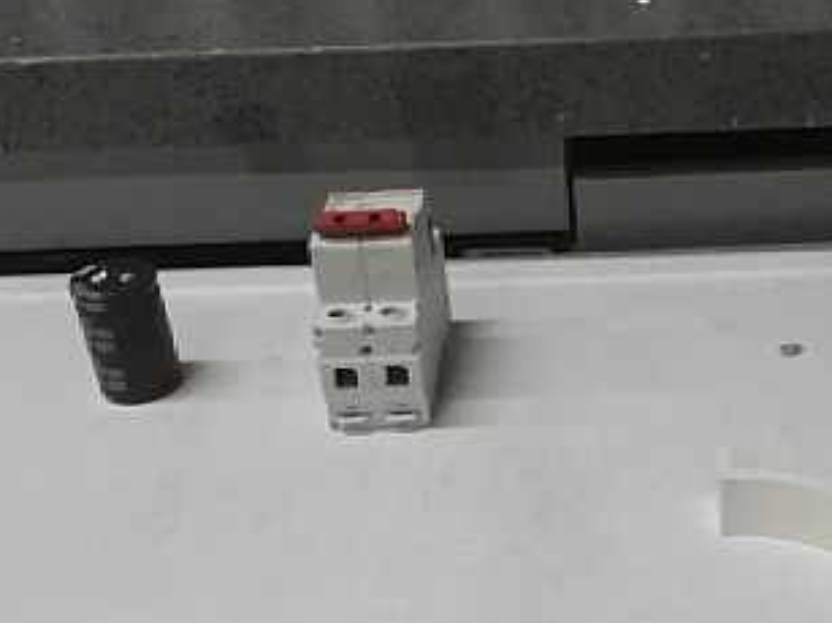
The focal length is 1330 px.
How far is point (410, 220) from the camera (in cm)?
44.8
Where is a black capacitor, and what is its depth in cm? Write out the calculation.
Location: (117, 299)
Opposite edges: (108, 262), (144, 401)
Apparent size = √((144 − 108)² + (401 − 262)²) = 144 px
True size ≈ 5.2 cm
Distance from the camera = focal length × true size / apparent size = 1330 × 5.2 / 144 = 48.0 cm
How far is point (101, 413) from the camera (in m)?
0.49
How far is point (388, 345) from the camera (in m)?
0.45
